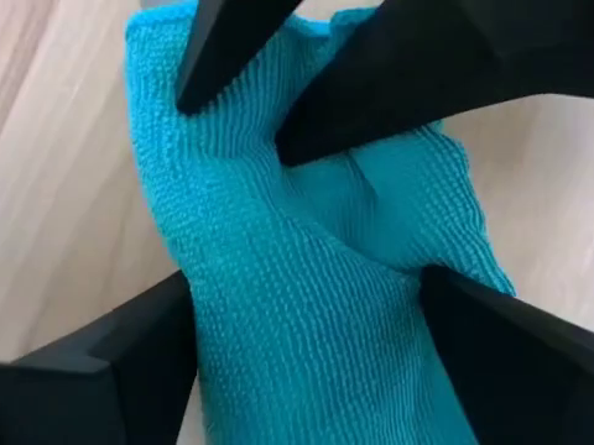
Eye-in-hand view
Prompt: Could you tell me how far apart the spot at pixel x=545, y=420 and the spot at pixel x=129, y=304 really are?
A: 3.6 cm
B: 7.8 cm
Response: B

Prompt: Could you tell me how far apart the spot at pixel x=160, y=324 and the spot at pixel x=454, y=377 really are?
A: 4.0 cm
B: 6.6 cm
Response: B

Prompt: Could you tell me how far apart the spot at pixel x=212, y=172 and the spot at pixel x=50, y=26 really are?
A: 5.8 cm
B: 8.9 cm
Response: A

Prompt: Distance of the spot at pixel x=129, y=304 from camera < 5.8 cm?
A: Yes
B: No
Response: B

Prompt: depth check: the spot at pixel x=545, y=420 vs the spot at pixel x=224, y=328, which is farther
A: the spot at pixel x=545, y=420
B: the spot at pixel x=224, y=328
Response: B

